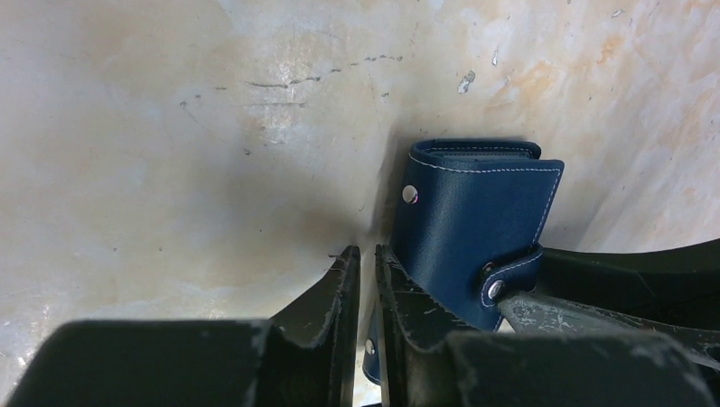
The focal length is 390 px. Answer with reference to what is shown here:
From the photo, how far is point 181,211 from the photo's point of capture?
0.111 meters

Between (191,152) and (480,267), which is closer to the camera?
(191,152)

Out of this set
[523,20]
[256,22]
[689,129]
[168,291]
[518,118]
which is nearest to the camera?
[256,22]

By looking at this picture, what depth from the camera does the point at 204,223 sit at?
11.6 cm

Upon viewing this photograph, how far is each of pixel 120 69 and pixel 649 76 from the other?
0.239 meters

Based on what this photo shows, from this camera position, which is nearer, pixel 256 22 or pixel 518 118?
pixel 256 22

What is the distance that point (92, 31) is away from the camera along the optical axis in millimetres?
84

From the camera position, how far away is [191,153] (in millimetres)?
105

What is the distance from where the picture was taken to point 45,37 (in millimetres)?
81

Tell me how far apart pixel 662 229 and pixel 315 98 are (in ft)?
1.077

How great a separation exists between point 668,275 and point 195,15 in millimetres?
221

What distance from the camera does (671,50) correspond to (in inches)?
7.89

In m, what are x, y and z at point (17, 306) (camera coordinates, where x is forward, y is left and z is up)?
(0.101, 0.088, -0.027)

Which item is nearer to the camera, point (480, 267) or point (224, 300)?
point (224, 300)

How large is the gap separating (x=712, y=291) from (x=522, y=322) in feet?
0.321

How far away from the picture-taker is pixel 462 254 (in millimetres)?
151

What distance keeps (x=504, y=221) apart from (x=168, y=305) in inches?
4.89

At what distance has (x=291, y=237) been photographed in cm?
13.4

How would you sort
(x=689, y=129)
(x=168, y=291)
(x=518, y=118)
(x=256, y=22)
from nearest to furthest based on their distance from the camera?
(x=256, y=22) < (x=168, y=291) < (x=518, y=118) < (x=689, y=129)

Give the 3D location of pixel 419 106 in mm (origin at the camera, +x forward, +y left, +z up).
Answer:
(136, -21, 34)

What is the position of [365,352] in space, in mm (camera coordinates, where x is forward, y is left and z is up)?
(175, -2, -67)

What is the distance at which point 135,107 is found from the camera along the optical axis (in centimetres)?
9.4

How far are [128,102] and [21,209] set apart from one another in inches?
1.40
